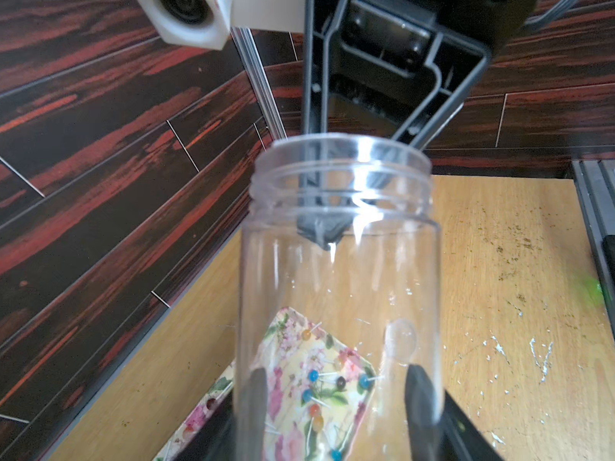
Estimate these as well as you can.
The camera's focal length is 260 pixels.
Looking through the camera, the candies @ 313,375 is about 5.8cm away.
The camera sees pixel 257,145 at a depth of 74.8cm.
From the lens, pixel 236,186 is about 69.8cm away.
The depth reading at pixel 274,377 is 6.1cm.
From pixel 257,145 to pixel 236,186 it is 13.3cm.
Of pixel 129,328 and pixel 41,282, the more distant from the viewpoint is pixel 129,328.
